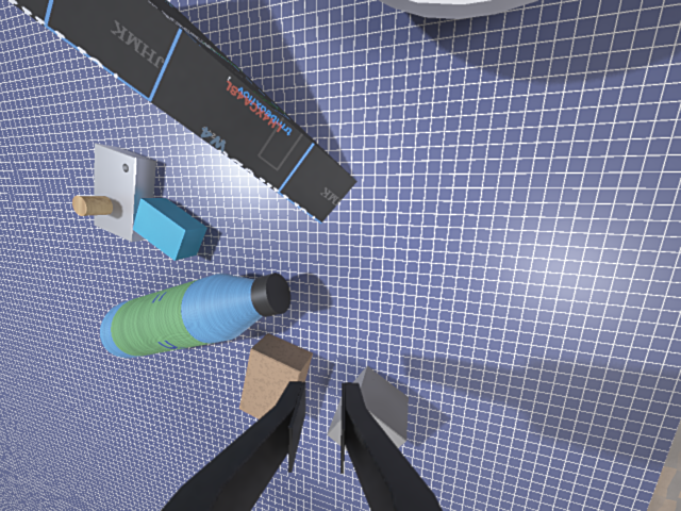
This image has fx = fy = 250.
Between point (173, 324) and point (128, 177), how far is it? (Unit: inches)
5.2

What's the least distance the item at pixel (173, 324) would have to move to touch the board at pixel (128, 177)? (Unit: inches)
1.9

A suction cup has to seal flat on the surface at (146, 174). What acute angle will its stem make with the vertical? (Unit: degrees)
90

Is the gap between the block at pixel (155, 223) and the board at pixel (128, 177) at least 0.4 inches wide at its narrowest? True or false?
False

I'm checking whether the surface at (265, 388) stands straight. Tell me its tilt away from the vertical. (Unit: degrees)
90

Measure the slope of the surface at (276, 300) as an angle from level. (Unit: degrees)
90

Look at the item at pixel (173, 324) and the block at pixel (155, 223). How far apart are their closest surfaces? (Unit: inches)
0.8

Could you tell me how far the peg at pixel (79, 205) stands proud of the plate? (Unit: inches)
0.7

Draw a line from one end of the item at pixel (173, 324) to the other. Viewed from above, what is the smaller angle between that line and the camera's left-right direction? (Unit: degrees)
18

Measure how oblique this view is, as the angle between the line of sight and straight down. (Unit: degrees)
20

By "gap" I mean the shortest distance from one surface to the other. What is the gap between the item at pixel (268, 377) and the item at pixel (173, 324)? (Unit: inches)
0.5

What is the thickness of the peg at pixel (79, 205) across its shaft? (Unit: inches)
0.6

